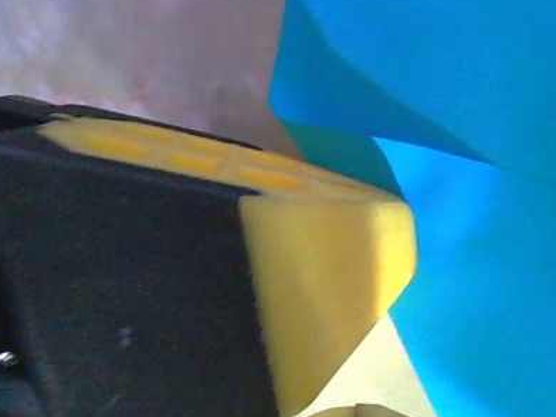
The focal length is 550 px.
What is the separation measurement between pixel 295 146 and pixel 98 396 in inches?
2.56

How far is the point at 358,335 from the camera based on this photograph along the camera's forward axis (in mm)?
89

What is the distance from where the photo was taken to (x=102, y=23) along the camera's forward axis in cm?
16.3

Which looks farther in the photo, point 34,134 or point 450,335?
point 450,335

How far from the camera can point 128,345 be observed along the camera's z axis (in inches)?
2.97

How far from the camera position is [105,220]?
0.072 meters

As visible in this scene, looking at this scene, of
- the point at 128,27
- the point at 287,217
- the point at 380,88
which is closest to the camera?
the point at 287,217

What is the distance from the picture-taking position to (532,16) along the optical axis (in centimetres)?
8.0

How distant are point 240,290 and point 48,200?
0.026 metres

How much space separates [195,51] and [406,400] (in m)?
0.095

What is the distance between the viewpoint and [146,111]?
0.158 meters

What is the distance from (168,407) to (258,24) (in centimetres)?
8.0

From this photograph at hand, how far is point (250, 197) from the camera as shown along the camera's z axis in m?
0.074

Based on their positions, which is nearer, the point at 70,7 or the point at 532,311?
the point at 532,311

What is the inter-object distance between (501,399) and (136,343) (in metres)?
0.066

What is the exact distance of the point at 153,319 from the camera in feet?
0.246

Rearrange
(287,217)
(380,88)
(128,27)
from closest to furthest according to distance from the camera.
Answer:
(287,217) < (380,88) < (128,27)

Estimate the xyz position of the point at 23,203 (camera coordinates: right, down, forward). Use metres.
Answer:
(-0.030, -0.001, 0.070)

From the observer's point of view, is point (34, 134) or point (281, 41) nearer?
point (34, 134)

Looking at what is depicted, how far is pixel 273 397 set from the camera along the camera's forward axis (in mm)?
80

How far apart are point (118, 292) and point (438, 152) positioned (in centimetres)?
5.8

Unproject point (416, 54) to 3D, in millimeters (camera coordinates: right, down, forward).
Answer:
(24, -27, 95)

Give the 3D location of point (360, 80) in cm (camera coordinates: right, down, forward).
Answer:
(1.6, -2.4, 10.5)
